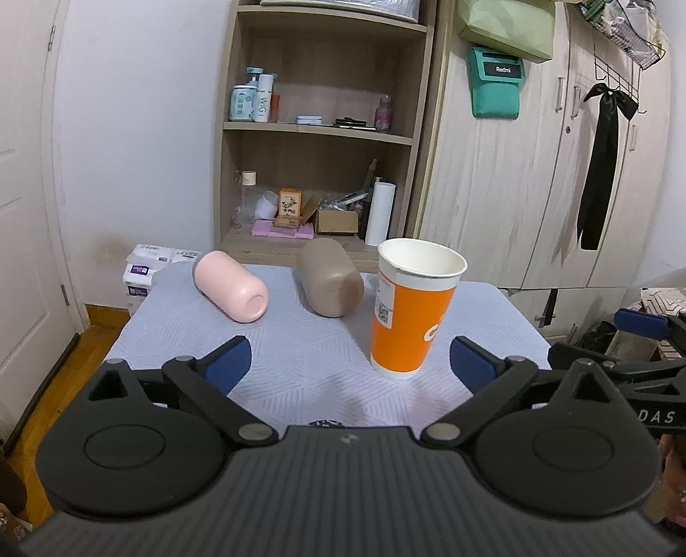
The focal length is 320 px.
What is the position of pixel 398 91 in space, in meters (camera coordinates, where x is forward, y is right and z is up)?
(0.839, 0.151, 0.512)

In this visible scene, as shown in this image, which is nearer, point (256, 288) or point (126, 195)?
point (256, 288)

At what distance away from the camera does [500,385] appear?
0.248ft

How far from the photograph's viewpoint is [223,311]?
1.287ft

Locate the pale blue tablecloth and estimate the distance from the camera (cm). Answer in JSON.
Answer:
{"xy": [291, 342], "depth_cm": 36.2}

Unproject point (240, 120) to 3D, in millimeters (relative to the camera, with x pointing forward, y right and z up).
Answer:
(677, -252, 344)

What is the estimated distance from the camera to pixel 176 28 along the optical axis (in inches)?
30.37

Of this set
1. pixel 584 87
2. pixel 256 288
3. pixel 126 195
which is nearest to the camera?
pixel 256 288

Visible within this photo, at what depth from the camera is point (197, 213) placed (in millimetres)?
1076

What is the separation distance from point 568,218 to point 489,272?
321 mm

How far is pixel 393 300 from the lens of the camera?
0.29 m

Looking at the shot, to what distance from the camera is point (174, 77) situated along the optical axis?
854 millimetres

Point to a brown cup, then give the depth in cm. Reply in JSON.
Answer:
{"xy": [330, 278], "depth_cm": 38.7}

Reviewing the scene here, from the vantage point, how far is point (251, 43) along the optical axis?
773 mm

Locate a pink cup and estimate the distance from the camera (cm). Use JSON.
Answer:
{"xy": [231, 285], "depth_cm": 35.8}

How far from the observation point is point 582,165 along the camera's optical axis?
730 mm

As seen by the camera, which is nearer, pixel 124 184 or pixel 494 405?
pixel 494 405

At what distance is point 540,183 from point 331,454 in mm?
910

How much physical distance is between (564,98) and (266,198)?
93.7cm

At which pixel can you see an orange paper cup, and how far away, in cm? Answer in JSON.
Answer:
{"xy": [407, 308], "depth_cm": 28.3}

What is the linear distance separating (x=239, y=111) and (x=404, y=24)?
453 mm

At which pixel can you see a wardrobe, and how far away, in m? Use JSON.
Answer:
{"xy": [536, 171], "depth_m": 0.727}

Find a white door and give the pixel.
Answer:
(21, 214)
